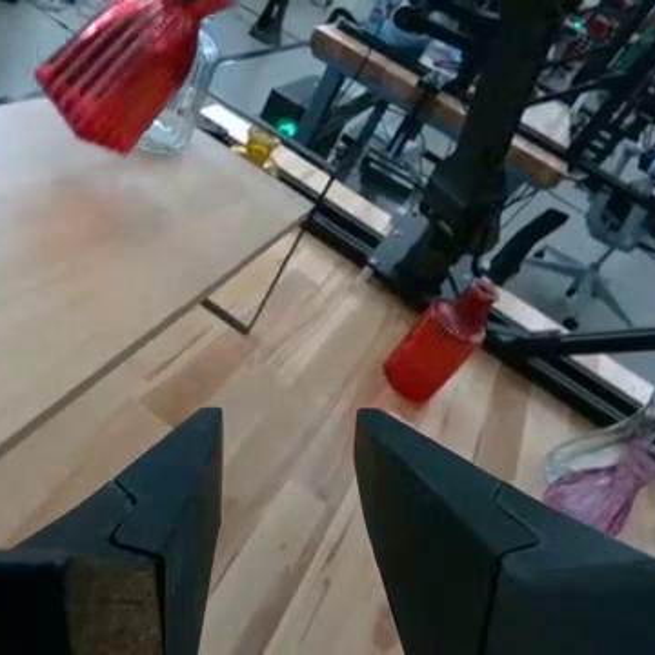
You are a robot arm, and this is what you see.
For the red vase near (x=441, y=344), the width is 5.6 centimeters.
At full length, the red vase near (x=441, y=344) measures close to 13.4 centimeters.
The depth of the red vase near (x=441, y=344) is 54.4 centimeters.
